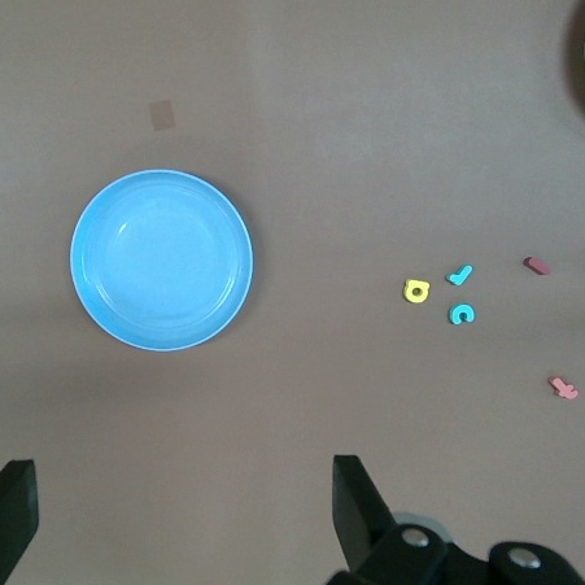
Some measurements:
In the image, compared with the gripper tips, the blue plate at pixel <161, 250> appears higher.
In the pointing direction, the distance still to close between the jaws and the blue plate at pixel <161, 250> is 0.402 meters.
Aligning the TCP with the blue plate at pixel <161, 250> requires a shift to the left.
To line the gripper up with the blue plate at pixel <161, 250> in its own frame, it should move 0.055 meters left and 0.059 meters up.
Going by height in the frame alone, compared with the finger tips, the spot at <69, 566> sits lower.
